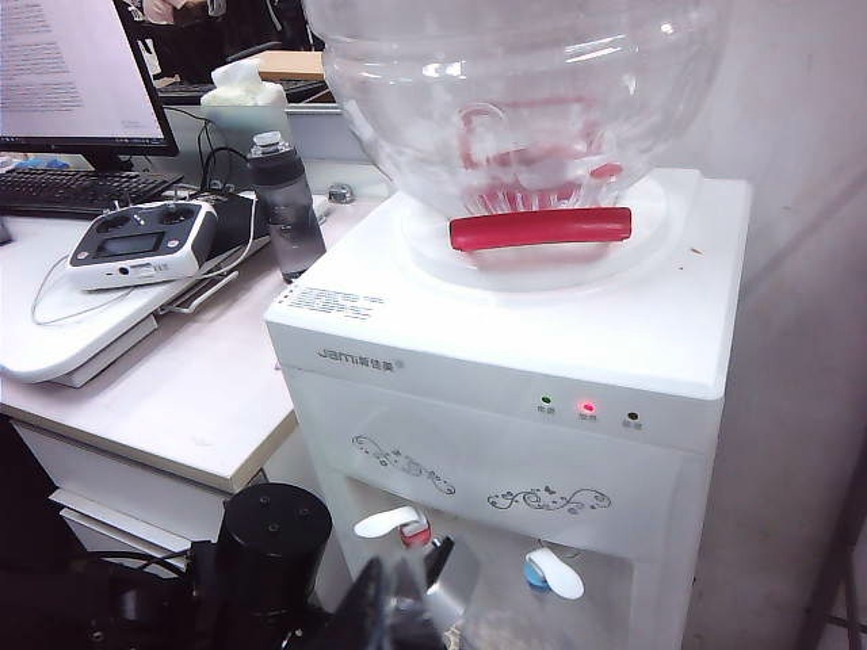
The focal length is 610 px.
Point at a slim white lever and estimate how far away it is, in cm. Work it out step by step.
Location: (558, 574)
Edges: (534, 551), (579, 596)
Span in pixels = √((579 − 534)² + (596 − 551)²) = 64 px
Physical span ≈ 4.3 cm
Distance = focal length × physical span / span in pixels = 610 × 4.3 / 64 = 41.0 cm
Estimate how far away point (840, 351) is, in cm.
57.7
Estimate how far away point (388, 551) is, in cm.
55.5
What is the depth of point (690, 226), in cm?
44.3
